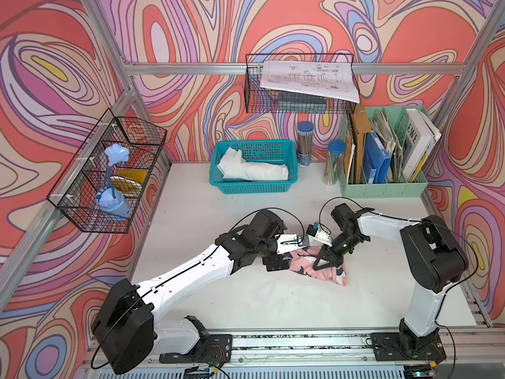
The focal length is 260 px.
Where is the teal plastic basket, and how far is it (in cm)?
(284, 151), 118.8 cm
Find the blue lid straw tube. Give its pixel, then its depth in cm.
(333, 158), 104.5 cm
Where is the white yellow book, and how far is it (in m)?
(423, 137), 0.939 m
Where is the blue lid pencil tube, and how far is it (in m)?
(304, 138), 1.109 m
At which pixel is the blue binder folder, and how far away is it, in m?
(376, 159), 0.969 m
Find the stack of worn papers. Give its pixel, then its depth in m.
(386, 131), 0.970 m
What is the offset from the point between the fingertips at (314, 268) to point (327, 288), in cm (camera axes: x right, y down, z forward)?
3.8, 5.8, -2.1
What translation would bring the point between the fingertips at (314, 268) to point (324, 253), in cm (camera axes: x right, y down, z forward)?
2.4, -5.9, -4.2
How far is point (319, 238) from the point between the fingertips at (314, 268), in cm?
11.1
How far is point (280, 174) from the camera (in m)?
1.077
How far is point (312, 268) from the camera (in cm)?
85.8
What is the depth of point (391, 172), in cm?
107.6
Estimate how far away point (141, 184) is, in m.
0.730
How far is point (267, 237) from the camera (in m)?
0.634
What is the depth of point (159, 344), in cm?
50.4
